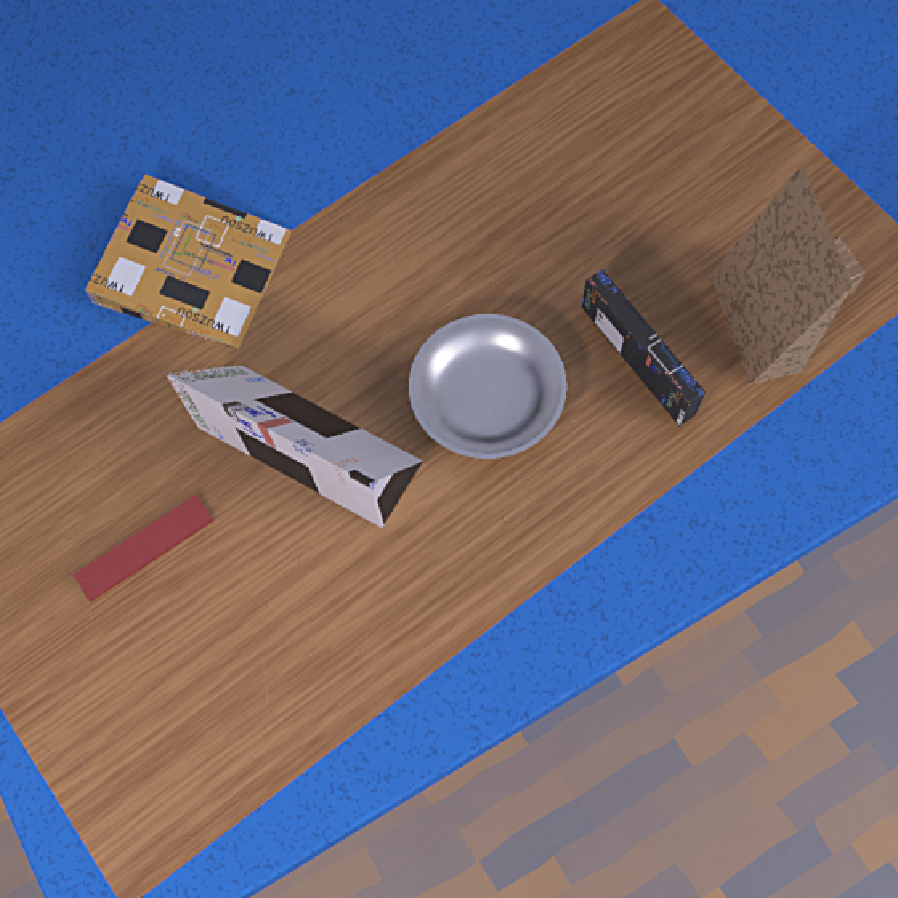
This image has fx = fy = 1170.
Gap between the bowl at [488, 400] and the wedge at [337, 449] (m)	0.017
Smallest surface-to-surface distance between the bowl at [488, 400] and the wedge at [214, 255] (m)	0.111
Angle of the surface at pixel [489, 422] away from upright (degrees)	90
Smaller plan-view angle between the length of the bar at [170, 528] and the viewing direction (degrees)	59
